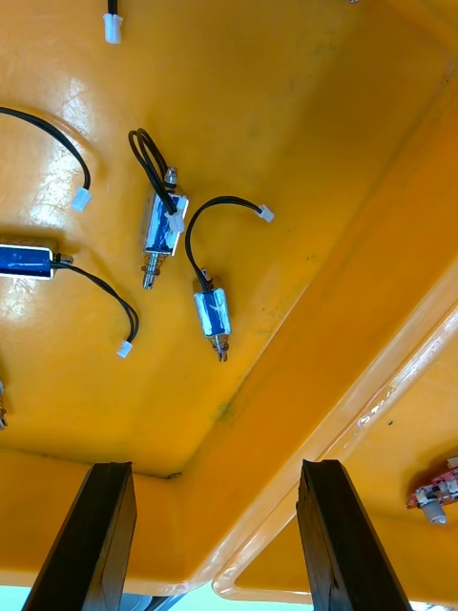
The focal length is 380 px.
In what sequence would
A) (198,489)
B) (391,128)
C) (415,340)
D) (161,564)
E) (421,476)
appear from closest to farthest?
1. (415,340)
2. (391,128)
3. (161,564)
4. (198,489)
5. (421,476)

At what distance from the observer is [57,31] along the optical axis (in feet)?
0.455

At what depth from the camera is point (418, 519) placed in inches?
14.47

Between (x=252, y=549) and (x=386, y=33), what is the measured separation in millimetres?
272

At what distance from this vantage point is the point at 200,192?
177 mm

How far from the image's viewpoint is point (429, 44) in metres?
0.159

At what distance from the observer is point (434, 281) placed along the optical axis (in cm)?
14.3

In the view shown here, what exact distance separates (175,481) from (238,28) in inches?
11.03

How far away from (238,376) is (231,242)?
0.091 meters

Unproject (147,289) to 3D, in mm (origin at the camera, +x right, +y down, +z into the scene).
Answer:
(-38, -4, 198)

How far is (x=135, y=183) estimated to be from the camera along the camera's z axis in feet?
0.559

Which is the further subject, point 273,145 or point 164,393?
point 164,393

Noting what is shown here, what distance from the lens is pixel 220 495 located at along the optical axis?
228 mm

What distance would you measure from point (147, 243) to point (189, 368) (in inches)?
3.57

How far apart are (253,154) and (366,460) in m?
0.261

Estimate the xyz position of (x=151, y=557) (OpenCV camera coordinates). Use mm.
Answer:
(-43, 162, 231)

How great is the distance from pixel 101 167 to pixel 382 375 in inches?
6.03

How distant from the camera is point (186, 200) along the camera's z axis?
164 mm

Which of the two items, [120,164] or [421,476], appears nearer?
[120,164]

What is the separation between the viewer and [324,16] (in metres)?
0.149

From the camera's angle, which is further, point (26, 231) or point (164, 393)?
point (164, 393)

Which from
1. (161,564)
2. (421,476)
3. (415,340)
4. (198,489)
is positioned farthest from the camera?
(421,476)

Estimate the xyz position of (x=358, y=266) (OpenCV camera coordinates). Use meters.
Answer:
(0.069, -0.015, 0.185)
